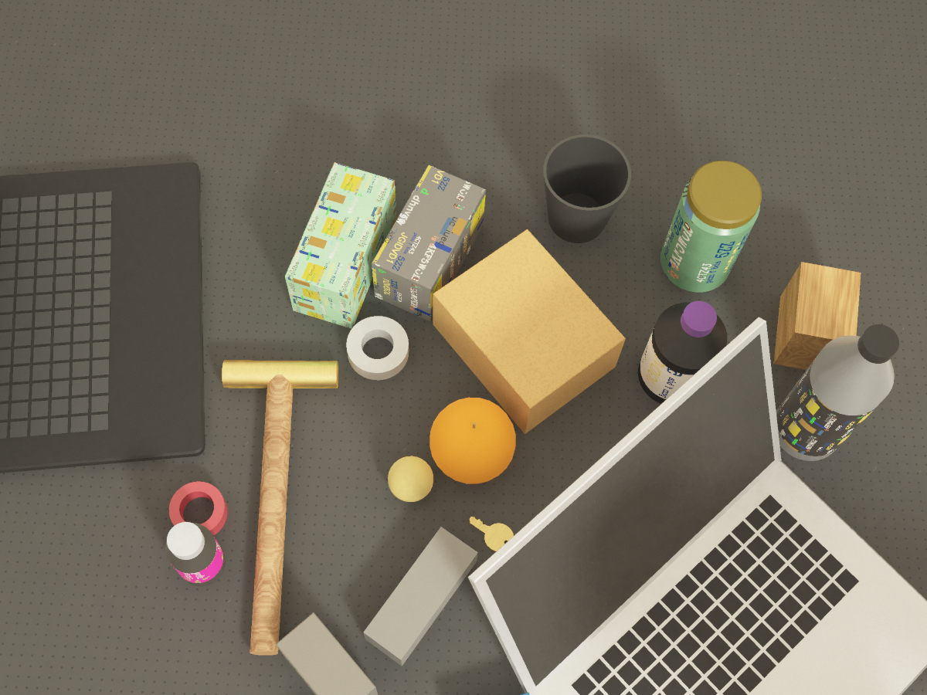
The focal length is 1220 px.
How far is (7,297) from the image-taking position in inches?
48.06

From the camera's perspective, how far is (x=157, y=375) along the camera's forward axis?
1.193m

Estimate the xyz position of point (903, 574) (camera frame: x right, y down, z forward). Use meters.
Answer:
(0.412, 0.213, 1.145)

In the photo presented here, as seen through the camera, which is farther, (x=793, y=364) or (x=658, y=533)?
(x=793, y=364)

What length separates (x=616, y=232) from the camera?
128.2cm

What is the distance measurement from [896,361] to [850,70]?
0.352 metres

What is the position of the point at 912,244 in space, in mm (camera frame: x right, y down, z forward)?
(471, -108, 1285)

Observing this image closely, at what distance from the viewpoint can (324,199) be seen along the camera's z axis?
1.199 meters

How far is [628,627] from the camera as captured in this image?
1.108m

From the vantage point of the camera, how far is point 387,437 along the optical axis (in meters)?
1.186

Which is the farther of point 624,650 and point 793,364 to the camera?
point 793,364

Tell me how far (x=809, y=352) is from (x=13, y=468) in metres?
0.768

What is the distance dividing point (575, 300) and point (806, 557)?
0.321 metres

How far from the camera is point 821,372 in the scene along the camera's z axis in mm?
1058

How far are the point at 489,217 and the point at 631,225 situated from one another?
149mm

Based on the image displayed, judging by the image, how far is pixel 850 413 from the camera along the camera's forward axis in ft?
3.495
